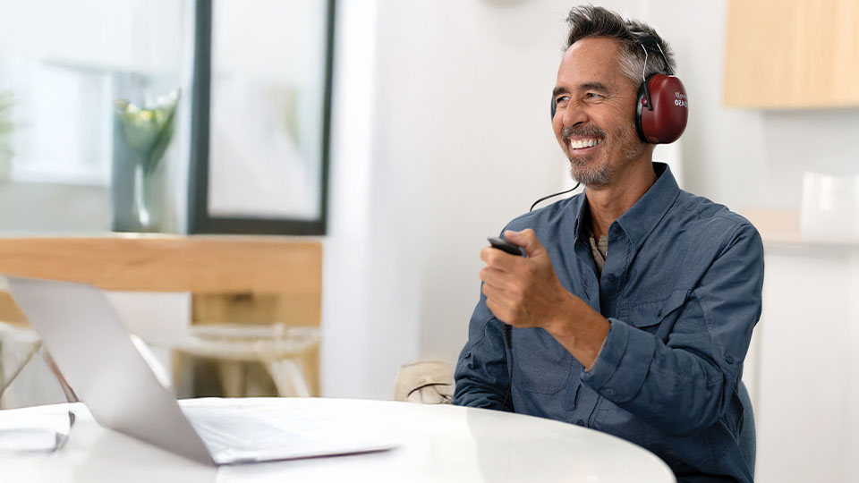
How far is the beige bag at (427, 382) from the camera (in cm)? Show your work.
Edges: (394, 384), (454, 384)
Real size: about 16.8 cm
Apparent size = 454 - 394 = 60 px
Focal length: about 860 px
Depth = focal length * real size / apparent size = 860 * 16.8 / 60 = 240.8 cm
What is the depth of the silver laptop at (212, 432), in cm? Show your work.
Edges: (14, 278), (356, 454)
Real size: about 39.2 cm
Apparent size = sqrt((356 - 14)^2 + (454 - 278)^2) = 385 px
Depth = focal length * real size / apparent size = 860 * 39.2 / 385 = 87.6 cm
